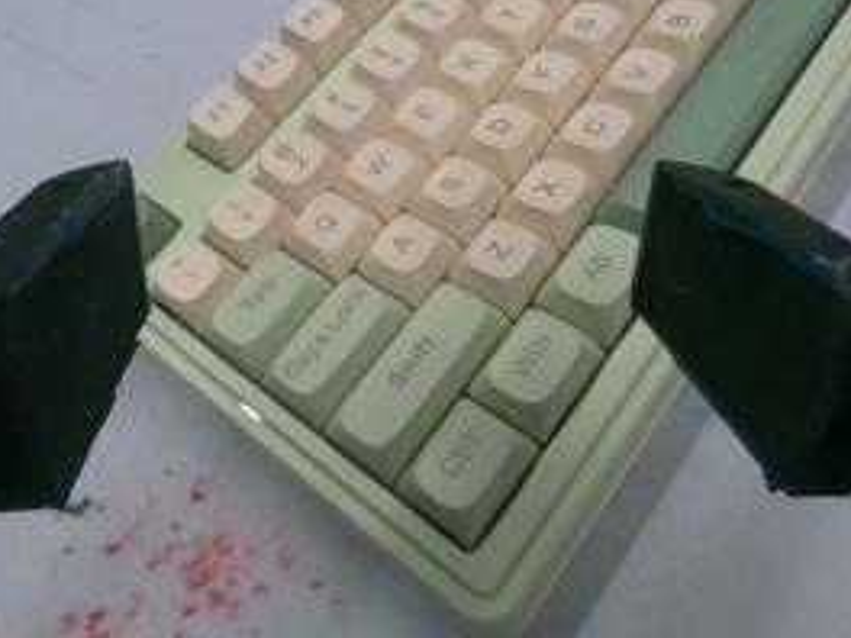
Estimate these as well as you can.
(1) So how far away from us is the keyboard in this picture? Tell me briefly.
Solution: Close to 123 mm.
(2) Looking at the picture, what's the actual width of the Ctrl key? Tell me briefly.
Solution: It's about 16 mm across.
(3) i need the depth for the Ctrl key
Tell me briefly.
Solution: About 126 mm.
